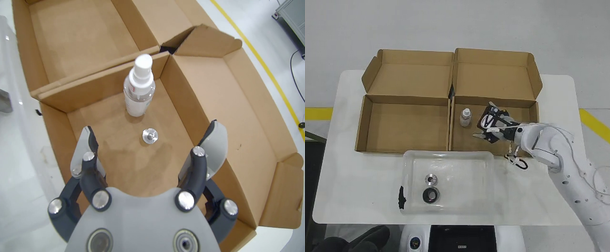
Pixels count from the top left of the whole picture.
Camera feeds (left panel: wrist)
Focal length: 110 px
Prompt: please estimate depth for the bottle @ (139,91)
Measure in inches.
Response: 4.9 in or so.

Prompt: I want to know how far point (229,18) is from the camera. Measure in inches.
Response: About 49.5 in.

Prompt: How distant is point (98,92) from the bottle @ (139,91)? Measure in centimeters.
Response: ~11.1 cm

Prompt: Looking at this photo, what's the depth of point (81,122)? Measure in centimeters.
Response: Point (81,122) sits about 21.4 cm away.

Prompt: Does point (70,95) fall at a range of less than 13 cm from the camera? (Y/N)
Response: N

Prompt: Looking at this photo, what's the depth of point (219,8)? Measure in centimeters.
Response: Looks like 126.6 cm.

